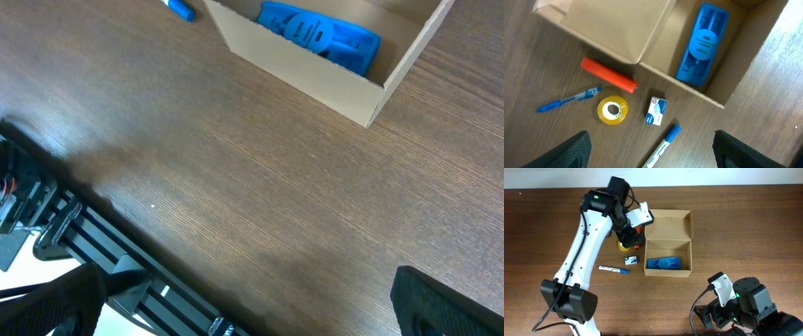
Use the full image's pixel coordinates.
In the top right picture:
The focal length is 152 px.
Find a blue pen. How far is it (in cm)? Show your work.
Pixel: (569, 99)
Endpoints: (536, 112), (601, 89)
Span in pixels = √((601 − 536)² + (112 − 89)²) = 69 px
Real span ≈ 14.1 cm
Distance from the camera = focal length × real span ÷ span in pixels = 152 × 14.1 ÷ 69 = 31.1 cm
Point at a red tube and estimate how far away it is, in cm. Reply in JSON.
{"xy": [609, 74], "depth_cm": 26.4}
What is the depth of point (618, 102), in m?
0.289
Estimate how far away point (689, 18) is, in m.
0.287
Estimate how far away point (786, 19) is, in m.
0.289
